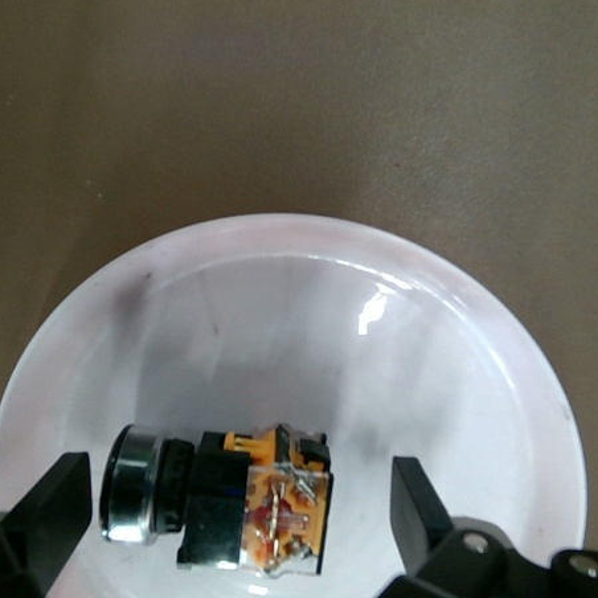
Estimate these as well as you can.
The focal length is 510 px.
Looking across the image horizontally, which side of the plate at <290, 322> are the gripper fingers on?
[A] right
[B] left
[B]
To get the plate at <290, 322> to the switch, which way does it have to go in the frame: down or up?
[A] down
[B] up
[A]
